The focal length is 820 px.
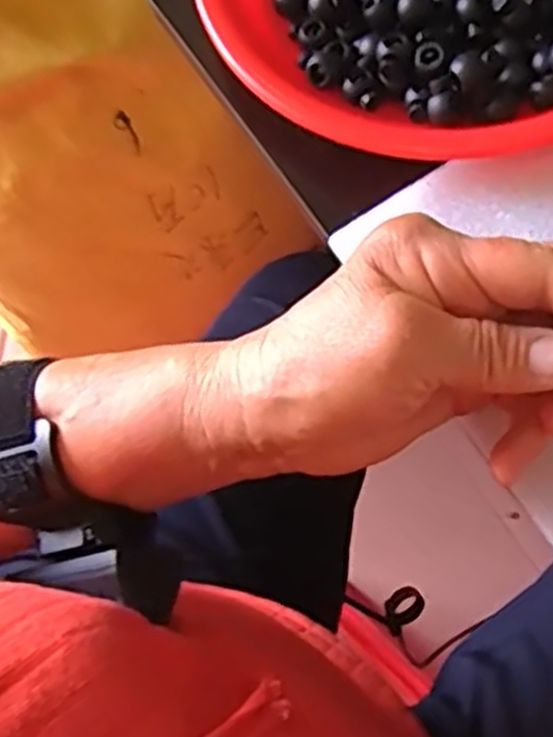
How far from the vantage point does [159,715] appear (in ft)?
0.849

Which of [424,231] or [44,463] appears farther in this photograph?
[44,463]

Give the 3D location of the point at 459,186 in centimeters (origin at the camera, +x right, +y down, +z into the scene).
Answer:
(7.8, -7.7, 33.8)

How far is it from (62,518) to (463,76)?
0.233m

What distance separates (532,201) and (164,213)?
24.77 inches

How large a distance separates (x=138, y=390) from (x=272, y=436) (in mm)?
55

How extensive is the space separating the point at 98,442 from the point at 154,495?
0.034 meters

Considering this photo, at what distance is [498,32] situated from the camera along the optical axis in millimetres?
337

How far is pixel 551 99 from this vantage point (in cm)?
32.9

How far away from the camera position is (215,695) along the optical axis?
0.287 metres

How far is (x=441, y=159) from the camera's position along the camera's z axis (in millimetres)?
323

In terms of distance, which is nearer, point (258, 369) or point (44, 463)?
point (258, 369)

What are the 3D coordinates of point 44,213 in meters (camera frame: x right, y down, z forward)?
(-0.231, -0.159, 0.882)

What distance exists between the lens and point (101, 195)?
2.888ft

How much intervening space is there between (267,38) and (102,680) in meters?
0.265

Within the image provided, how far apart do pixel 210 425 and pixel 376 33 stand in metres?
0.186

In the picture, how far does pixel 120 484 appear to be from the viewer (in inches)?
12.33

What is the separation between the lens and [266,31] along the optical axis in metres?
0.366

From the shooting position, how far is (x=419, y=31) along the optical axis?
0.336m

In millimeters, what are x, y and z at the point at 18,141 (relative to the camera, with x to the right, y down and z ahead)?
(-248, -224, 853)
